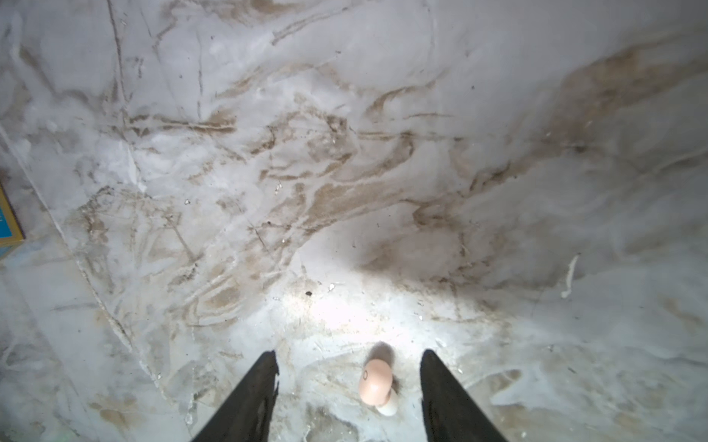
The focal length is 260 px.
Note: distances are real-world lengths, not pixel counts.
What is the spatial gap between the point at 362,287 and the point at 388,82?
9.7 centimetres

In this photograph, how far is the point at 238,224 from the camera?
150 mm

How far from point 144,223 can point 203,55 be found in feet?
0.357

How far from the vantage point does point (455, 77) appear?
0.113m

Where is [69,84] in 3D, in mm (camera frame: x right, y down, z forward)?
(-193, -87, 167)

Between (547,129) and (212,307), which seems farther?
(212,307)

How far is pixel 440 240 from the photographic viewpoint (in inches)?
4.89

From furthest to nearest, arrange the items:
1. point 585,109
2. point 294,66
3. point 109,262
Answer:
1. point 109,262
2. point 294,66
3. point 585,109

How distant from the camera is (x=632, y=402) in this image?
114 mm

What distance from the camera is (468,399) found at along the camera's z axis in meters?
0.070

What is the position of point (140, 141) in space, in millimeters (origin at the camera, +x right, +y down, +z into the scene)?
(-137, -48, 159)

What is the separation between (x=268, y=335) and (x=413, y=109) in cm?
14.5

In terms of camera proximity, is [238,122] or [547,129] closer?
[547,129]

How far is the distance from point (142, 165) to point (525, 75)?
21.7 centimetres

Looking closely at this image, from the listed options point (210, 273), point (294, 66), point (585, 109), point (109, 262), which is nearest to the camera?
point (585, 109)

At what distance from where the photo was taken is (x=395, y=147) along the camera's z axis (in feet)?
0.404

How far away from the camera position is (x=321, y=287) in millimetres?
143

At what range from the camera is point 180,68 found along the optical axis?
0.145m

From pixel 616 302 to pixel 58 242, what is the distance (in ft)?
1.150

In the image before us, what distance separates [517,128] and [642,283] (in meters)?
0.079

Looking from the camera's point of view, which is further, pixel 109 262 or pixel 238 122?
pixel 109 262

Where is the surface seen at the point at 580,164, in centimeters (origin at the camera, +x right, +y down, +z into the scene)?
(9.4, -2.2, 10.7)

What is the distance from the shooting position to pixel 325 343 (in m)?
0.147
